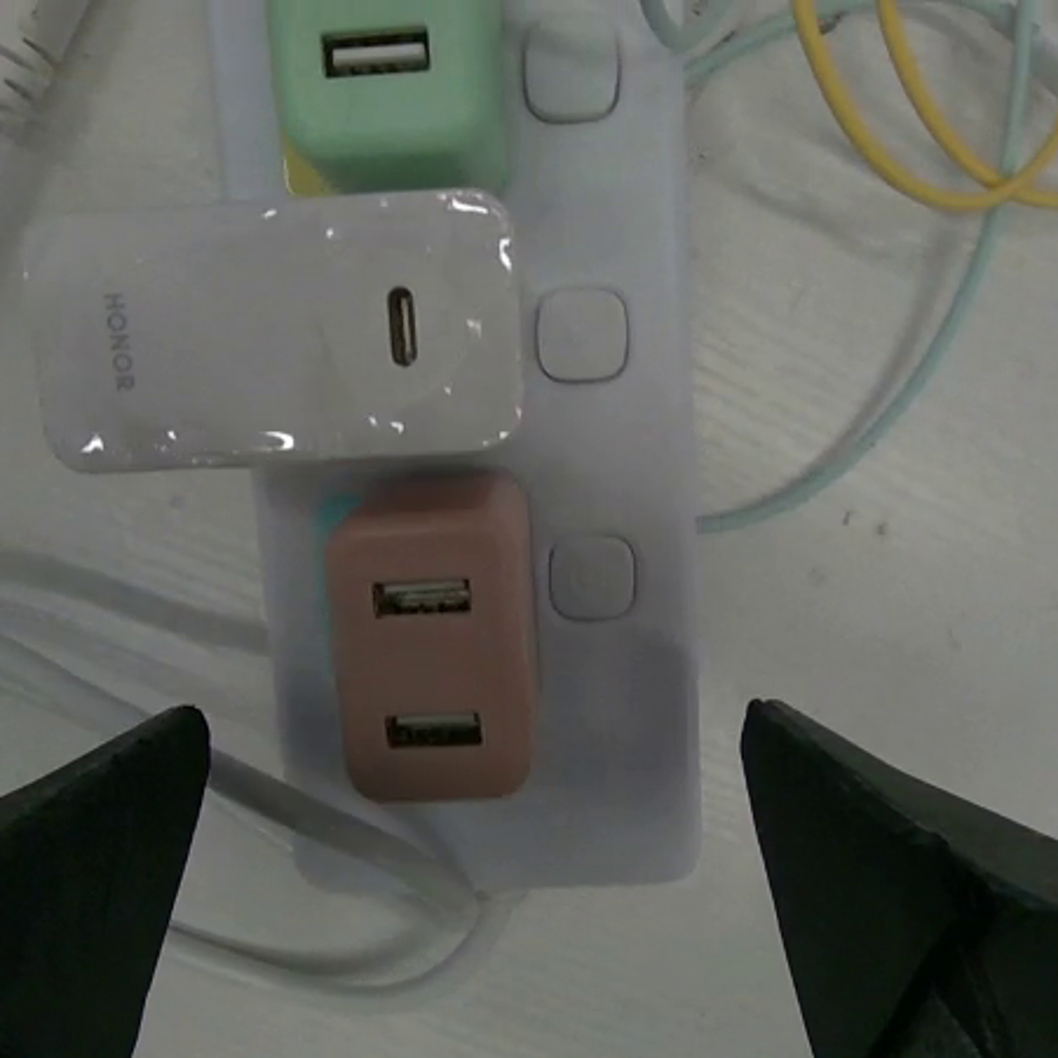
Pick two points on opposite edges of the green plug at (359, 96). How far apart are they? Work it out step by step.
True size ~ 2.7 cm
Opposite edges: (275, 96), (503, 96)
Size in the image = 503 - 275 = 228 px
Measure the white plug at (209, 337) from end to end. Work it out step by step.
True size ~ 5.4 cm
Opposite edges: (37, 348), (522, 317)
Size in the image = sqrt((522 - 37)**2 + (348 - 317)**2) = 486 px
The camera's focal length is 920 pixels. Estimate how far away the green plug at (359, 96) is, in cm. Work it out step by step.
Distance from the camera = focal length * true size / size in the image = 920 * 2.7 / 228 = 10.9 cm
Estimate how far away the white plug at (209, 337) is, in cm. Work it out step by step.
Distance from the camera = focal length * true size / size in the image = 920 * 5.4 / 486 = 10.2 cm
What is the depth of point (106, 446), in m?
0.103
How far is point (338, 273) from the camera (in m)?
0.100
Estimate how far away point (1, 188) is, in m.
0.178
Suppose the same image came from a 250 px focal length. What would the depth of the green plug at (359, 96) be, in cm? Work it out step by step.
Distance from the camera = focal length * true size / size in the image = 250 * 2.7 / 228 = 3.0 cm
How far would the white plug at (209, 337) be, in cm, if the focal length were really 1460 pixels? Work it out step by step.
Distance from the camera = focal length * true size / size in the image = 1460 * 5.4 / 486 = 16.2 cm
